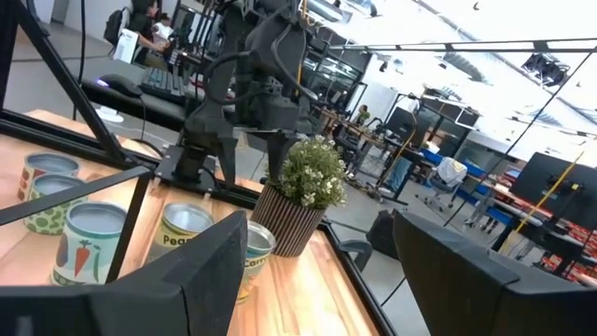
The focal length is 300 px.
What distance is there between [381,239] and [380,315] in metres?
2.558

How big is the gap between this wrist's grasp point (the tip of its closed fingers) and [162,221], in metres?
0.317

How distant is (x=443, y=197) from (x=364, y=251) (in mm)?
4632

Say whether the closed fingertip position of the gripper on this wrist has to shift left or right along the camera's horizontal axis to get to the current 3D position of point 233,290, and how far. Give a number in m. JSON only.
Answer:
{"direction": "left", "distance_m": 0.029}

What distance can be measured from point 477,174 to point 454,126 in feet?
2.565

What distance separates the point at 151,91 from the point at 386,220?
8.067 ft

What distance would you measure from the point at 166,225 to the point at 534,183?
9.484ft

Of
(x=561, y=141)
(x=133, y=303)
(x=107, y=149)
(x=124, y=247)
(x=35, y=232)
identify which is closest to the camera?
(x=133, y=303)

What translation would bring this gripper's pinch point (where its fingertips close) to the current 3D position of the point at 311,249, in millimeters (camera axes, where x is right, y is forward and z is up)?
(22, 558, -156)

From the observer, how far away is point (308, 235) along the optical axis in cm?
59.8

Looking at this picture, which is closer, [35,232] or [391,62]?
[35,232]

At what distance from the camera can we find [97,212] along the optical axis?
34.8 cm

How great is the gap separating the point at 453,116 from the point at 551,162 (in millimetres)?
2397

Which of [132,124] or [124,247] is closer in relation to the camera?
[124,247]

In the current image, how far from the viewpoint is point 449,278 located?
7.6cm

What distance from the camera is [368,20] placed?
462.2 cm

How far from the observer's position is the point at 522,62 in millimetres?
4100

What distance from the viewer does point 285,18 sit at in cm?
34.5

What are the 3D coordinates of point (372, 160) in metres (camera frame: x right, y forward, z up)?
(1.183, 4.697, 0.158)

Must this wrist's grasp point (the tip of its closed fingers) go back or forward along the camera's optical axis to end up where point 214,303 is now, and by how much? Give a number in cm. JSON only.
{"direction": "back", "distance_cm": 3.7}

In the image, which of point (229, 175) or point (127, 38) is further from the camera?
point (127, 38)

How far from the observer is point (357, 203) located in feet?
13.301

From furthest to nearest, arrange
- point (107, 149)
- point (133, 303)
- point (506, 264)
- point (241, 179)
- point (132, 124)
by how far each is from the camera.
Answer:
point (132, 124) → point (241, 179) → point (107, 149) → point (506, 264) → point (133, 303)

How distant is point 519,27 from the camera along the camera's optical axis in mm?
3517

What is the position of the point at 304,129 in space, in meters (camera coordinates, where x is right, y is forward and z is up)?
(0.013, 0.470, 0.064)

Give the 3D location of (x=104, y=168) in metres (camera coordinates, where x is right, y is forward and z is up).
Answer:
(-0.380, 0.596, 0.004)

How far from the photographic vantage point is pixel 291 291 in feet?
1.657
